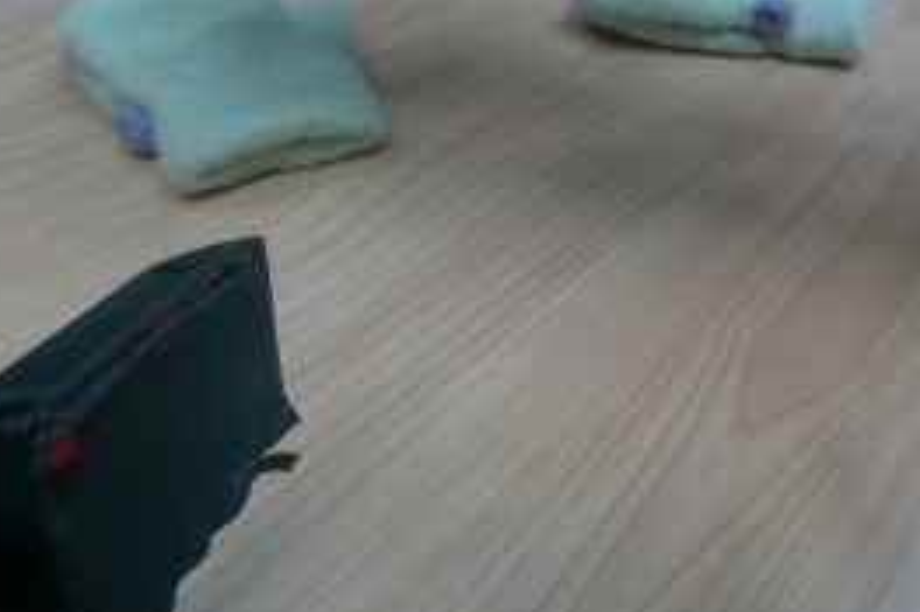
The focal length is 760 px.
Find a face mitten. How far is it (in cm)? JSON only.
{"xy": [222, 78], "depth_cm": 22.1}
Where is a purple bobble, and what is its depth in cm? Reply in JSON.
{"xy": [134, 117], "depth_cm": 21.4}
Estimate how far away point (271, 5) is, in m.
0.251
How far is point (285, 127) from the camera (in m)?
0.206
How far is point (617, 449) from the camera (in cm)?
15.1
